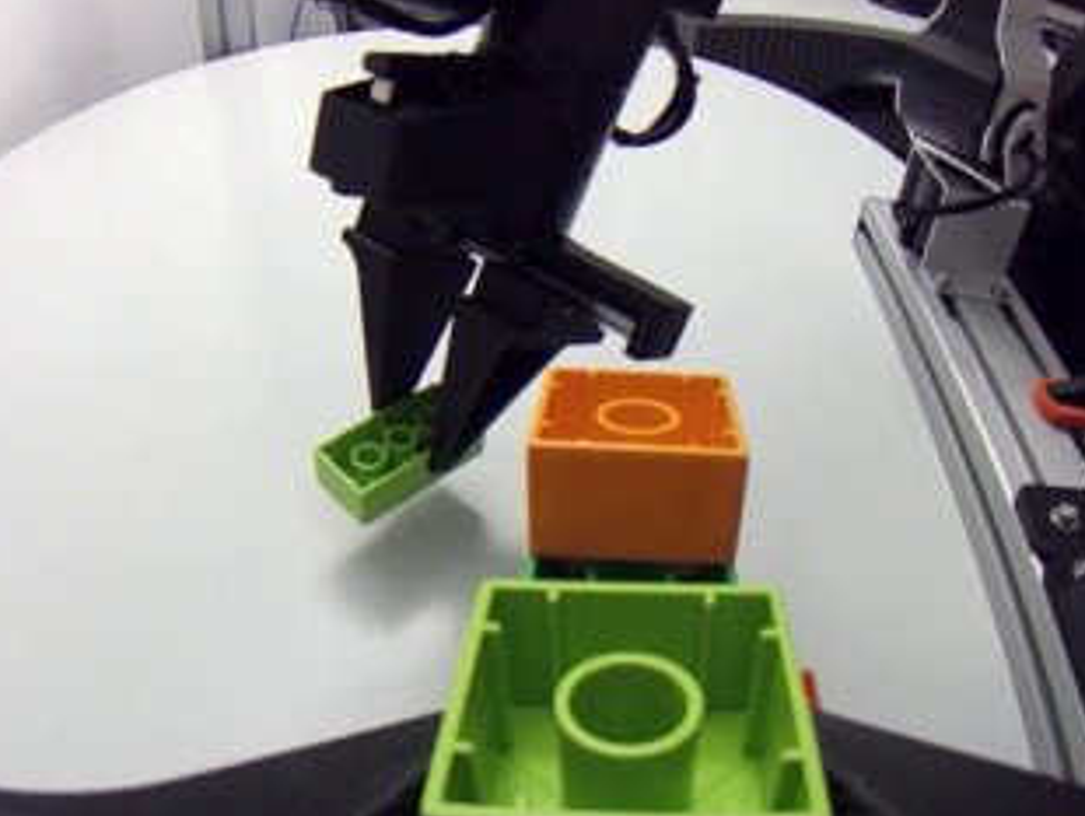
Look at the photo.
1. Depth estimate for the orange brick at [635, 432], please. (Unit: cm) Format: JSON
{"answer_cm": 12}
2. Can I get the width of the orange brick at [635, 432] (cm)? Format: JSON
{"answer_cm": 3}
